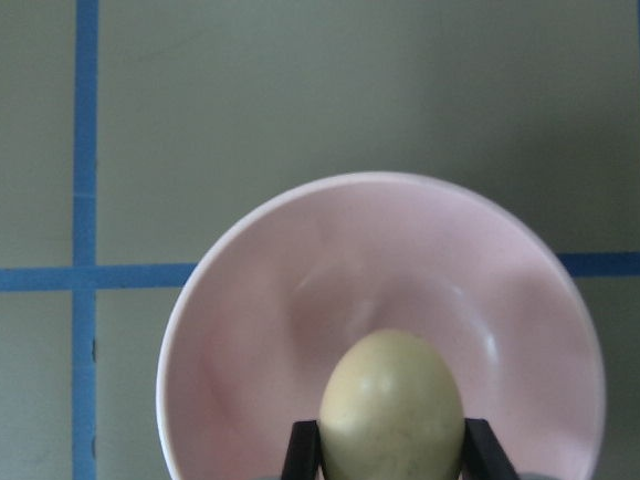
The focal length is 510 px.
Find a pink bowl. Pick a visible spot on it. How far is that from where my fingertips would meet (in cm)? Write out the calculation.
Where the fingertips would meet: pixel (388, 450), depth ≈ 16.0 cm
Pink bowl: pixel (347, 257), depth ≈ 19.0 cm
Ahead = object depth − fingertip depth = 19.0 − 16.0 = 3.0 cm
Right of the fingertips ≈ -1.3 cm
Down from the fingertips ≈ -6.1 cm
Distance = √(ahead² + right² + down²) = √(3.0² + (-1.3)² + (-6.1)²) = 6.9 cm
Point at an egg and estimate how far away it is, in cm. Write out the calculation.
Pixel: (391, 414)
Edges: (319, 430), (463, 430)
Apparent span = 463 − 319 = 144 px
Real span ≈ 4.0 cm
Depth = focal length × real span ÷ apparent span = 510 × 4.0 ÷ 144 = 14.2 cm
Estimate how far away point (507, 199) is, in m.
0.21
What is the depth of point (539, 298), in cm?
16.3
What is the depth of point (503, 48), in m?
0.21
